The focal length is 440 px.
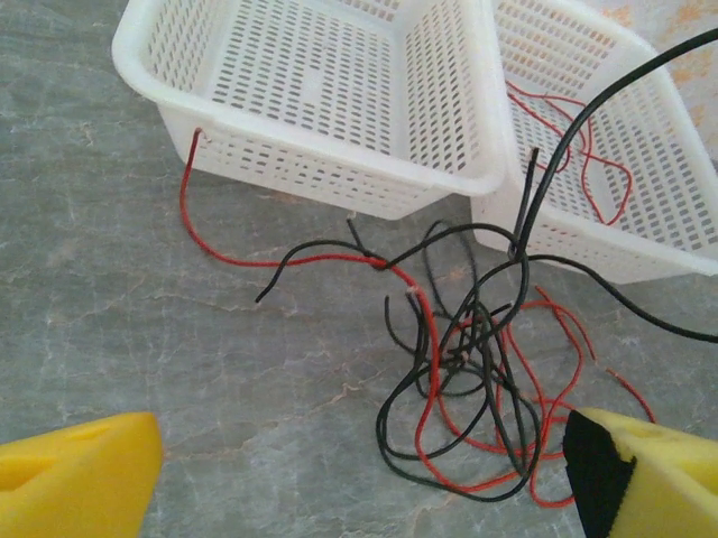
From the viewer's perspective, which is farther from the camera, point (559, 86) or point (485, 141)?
point (559, 86)

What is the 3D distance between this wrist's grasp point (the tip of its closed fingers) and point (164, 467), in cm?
21.0

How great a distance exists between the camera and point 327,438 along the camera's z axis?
0.29 meters

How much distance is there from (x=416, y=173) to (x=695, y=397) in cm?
39.3

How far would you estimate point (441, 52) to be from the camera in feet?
1.43

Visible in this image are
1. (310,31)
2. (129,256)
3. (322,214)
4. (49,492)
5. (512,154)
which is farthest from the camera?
(310,31)

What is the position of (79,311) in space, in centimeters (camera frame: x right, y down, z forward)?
(-17.1, 2.6, 27.3)

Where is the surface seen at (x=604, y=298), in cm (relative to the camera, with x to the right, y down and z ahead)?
(26.3, 3.0, 45.9)

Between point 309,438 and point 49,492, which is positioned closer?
point 49,492

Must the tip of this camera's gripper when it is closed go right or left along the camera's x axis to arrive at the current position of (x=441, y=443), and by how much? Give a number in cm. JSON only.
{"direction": "right", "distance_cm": 6.3}

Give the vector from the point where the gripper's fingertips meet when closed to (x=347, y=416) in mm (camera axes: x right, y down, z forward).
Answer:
(-6, 67, 212)

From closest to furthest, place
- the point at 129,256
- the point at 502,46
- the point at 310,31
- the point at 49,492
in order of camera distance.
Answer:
the point at 49,492
the point at 129,256
the point at 310,31
the point at 502,46

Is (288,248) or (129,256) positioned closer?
(129,256)

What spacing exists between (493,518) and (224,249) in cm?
27.4

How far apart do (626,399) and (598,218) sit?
20.8cm

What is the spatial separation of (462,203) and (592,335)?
181 mm

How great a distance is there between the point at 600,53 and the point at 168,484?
0.65 m

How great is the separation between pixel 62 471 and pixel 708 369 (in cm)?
59.0

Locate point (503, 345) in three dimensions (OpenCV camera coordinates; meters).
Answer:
(0.129, 0.065, 0.380)

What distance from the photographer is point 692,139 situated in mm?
464

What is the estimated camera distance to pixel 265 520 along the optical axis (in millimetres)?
260

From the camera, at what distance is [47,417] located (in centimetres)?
24.4

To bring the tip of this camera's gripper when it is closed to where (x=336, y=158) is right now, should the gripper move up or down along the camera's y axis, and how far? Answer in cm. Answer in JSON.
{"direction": "up", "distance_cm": 10.3}

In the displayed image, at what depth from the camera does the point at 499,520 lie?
1.021ft

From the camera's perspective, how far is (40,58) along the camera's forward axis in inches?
13.50

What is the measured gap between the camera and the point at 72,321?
26.9 cm

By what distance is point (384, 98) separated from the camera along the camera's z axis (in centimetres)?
46.4
